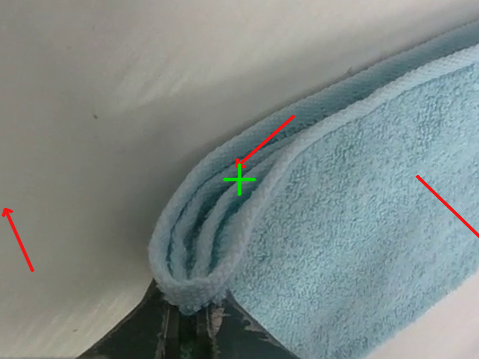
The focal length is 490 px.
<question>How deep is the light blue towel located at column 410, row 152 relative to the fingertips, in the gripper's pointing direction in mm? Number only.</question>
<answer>43</answer>
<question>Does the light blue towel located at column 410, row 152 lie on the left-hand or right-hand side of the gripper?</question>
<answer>right</answer>
